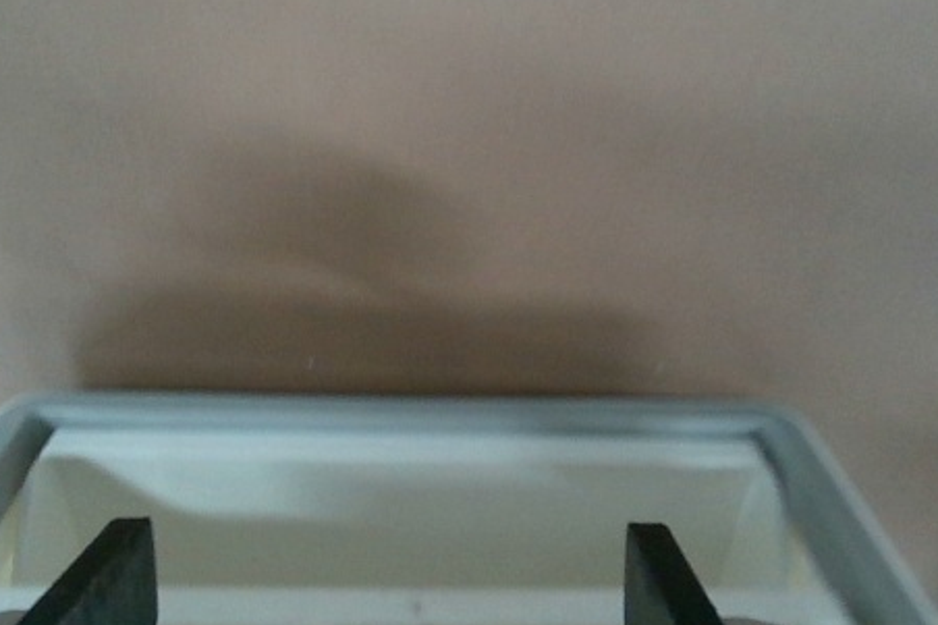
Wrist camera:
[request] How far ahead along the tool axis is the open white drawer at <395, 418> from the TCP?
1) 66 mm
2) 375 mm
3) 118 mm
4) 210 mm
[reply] 3) 118 mm
